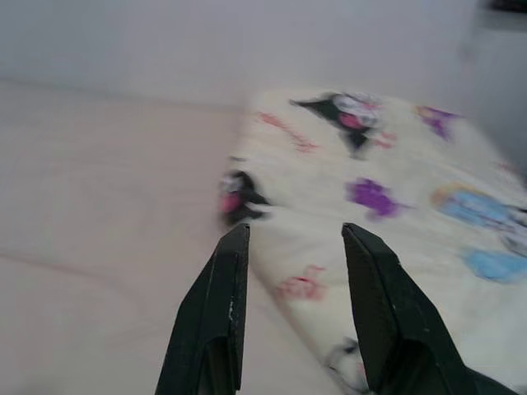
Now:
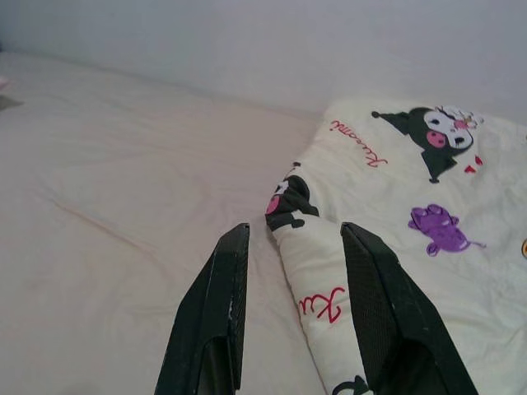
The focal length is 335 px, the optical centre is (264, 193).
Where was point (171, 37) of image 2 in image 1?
[58, 34]
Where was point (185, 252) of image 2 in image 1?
[143, 267]
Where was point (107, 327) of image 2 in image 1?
[78, 369]
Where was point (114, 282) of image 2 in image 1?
[71, 318]
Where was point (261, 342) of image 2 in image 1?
[250, 336]
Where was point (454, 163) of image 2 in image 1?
[367, 139]
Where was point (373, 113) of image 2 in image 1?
[290, 102]
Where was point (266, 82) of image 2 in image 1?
[177, 79]
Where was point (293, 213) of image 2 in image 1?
[248, 205]
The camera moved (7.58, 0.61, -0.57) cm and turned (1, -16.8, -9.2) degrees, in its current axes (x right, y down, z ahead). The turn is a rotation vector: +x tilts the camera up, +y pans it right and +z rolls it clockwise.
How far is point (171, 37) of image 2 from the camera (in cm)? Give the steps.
In image 1: (58, 34)
Lens distortion: small
Corrected for the turn = (58, 34) rotated by (-1, 16.8, 9.2) degrees = (199, 38)
Shift in x = 199 - 171 = 28 px
Pixels from centre = 199 - 264 = -65 px
Depth = (focal length · move right - pixels from centre · move ahead) / shift = (335 · 7.58 - (-65) · (-0.57)) / 28 = (2539.3 - 37.05) / 28 = 2502.25 / 28 = 89.4 cm
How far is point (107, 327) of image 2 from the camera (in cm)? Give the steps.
In image 1: (78, 369)
Lens distortion: small
Corrected for the turn = (78, 369) rotated by (-1, 16.8, 9.2) degrees = (168, 334)
Shift in x = 168 - 107 = 61 px
Pixels from centre = 168 - 264 = -96 px
Depth = (focal length · move right - pixels from centre · move ahead) / shift = (335 · 7.58 - (-96) · (-0.57)) / 61 = (2539.3 - 54.72) / 61 = 2484.58 / 61 = 40.7 cm
